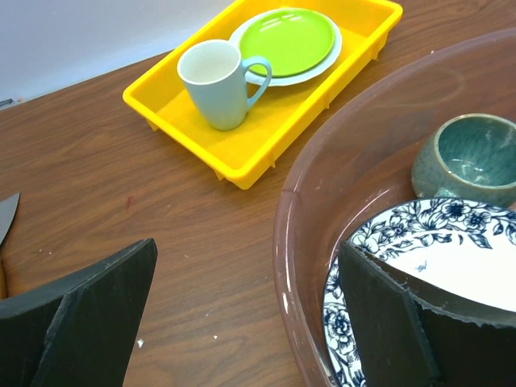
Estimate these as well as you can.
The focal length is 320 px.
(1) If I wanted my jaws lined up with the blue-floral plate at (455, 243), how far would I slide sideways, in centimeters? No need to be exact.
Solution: Estimate: 18 centimeters to the right.
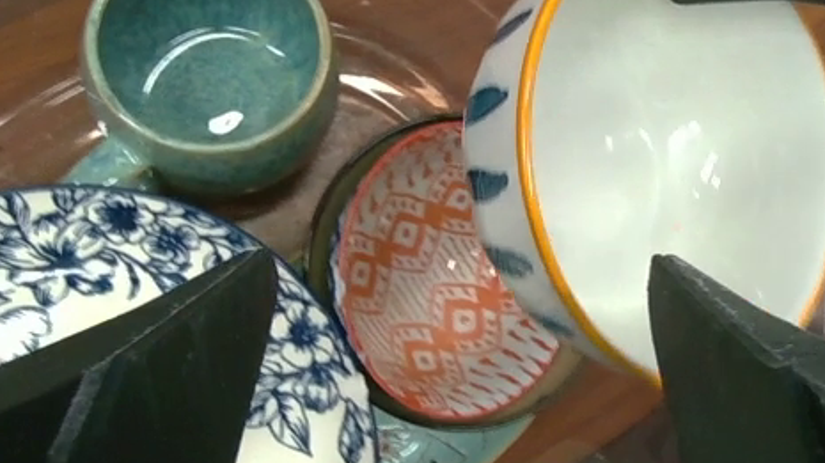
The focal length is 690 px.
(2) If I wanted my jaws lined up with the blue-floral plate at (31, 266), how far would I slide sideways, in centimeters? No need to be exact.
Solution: Estimate: 16 centimeters to the left.
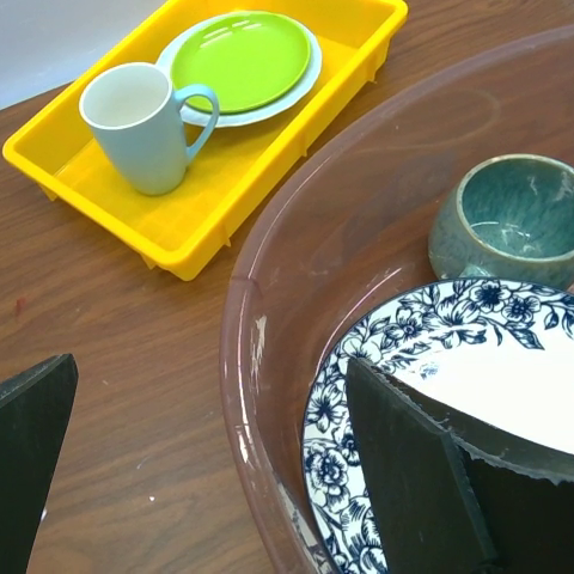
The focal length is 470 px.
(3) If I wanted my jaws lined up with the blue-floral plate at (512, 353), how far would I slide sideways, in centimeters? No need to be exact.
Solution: Estimate: 18 centimeters to the right.
